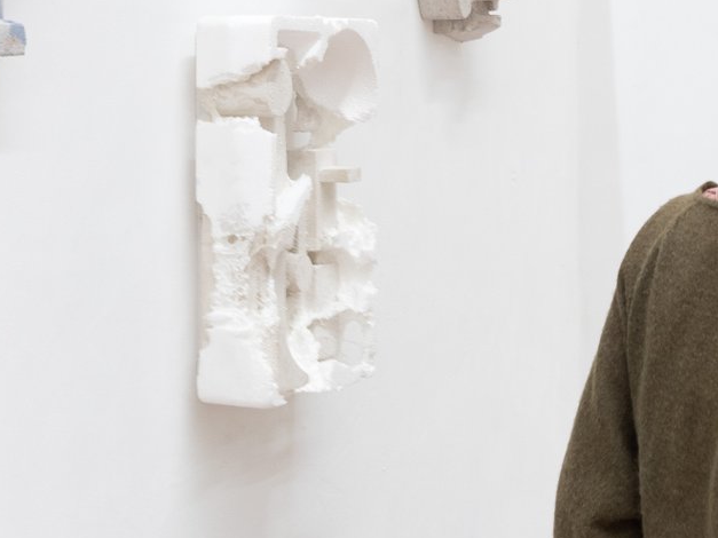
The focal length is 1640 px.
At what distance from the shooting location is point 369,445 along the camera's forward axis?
2.88 meters

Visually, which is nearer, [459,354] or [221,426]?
[221,426]

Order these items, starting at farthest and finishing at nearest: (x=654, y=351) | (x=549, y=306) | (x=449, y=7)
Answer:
(x=549, y=306) → (x=449, y=7) → (x=654, y=351)

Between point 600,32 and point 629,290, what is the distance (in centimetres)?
188

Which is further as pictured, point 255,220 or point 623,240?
point 623,240

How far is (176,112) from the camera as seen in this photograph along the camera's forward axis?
2.31 metres

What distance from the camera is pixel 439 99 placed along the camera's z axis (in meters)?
3.10

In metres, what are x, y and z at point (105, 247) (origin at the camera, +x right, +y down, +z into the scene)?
(-0.34, -0.03, 2.16)

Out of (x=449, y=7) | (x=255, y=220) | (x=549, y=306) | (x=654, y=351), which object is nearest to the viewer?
(x=654, y=351)

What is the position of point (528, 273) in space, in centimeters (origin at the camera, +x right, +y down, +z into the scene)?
(36, 1, 350)

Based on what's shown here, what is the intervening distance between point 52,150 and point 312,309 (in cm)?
56

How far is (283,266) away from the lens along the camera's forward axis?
2.37 m

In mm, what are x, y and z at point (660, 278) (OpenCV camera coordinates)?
(342, 10, 1901)

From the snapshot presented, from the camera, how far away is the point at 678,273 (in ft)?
6.15

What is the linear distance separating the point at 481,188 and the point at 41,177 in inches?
54.7

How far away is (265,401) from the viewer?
7.57 feet

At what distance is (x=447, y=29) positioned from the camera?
10.1 feet

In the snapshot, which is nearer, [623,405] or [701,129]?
[623,405]

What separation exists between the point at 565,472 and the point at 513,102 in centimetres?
150

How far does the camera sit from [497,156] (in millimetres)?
3345

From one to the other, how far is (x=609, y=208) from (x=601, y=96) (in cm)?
26

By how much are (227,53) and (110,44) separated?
7.6 inches

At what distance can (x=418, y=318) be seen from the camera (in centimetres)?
303
